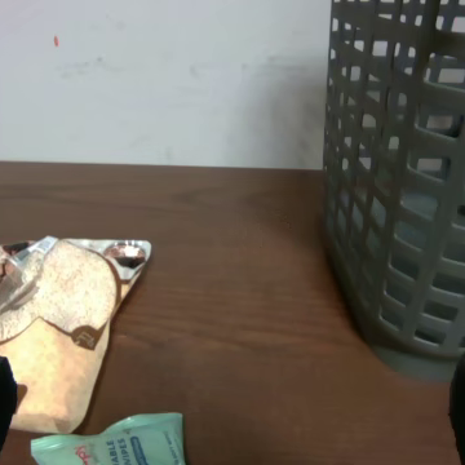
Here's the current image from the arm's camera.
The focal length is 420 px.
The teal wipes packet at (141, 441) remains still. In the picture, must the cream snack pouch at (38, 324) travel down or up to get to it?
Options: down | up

down

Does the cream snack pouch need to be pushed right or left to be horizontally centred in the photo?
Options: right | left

right

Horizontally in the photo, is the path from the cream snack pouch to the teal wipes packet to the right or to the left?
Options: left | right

right

